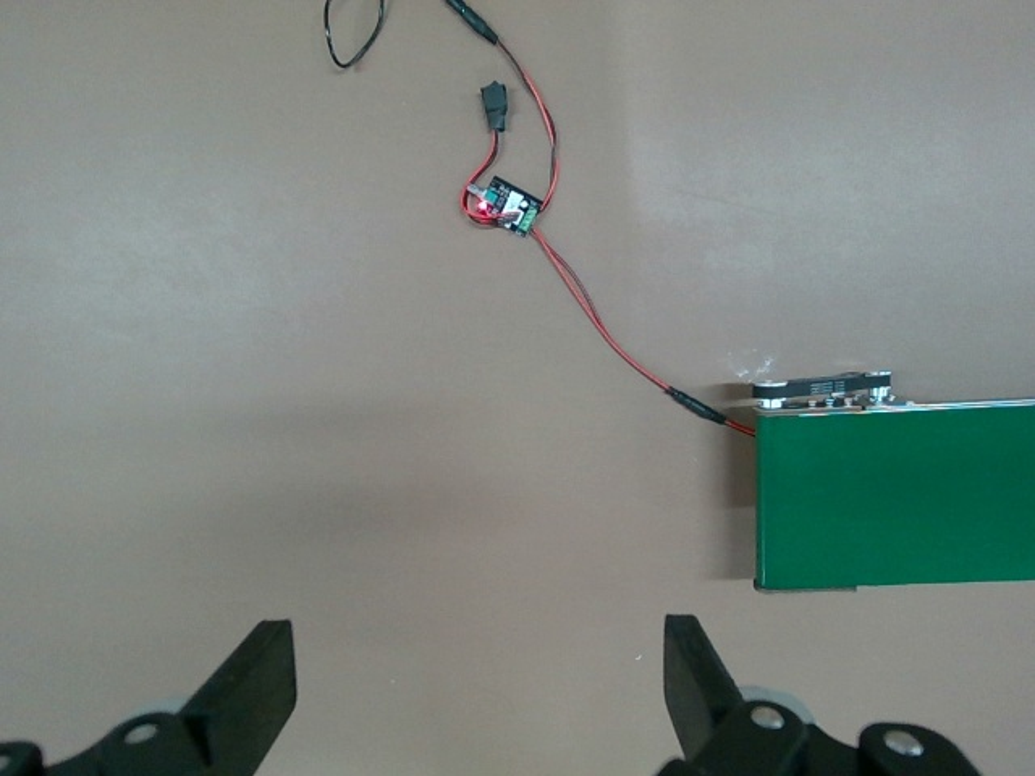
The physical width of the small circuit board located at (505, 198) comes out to 1.4 inches.
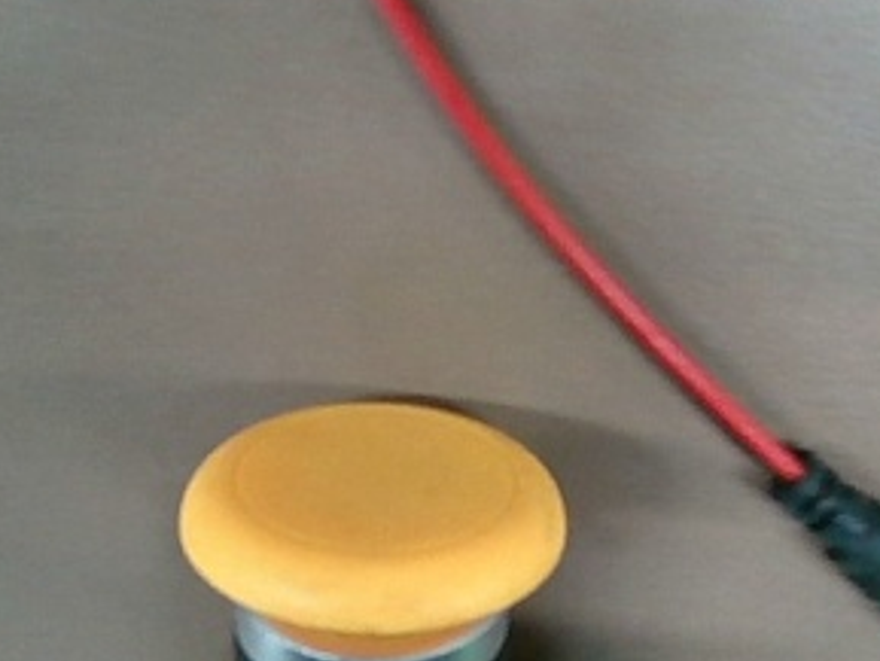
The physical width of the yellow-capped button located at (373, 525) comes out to 1.6 inches.
